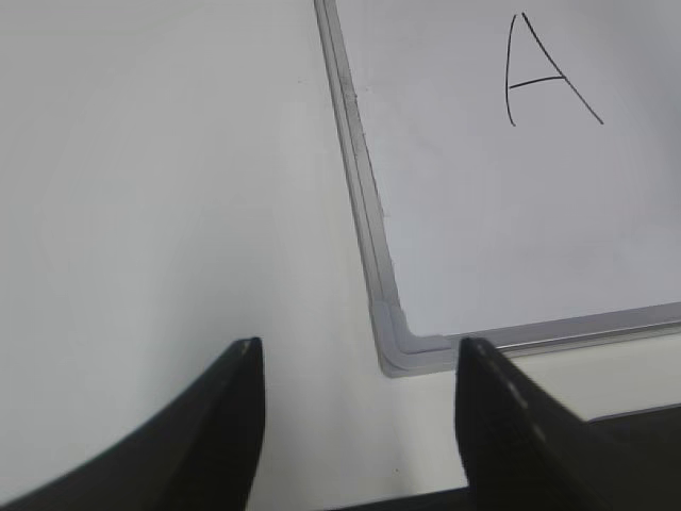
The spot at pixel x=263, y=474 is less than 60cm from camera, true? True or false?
true

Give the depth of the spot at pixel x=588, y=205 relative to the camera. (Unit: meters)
approx. 0.385m

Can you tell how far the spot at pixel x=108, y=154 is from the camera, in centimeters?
approx. 42.7cm

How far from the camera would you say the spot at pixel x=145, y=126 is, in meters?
approx. 0.442m

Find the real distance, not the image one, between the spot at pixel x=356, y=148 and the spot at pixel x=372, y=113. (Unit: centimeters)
approx. 4.0cm

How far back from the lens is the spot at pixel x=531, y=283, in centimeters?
approx. 35.6cm

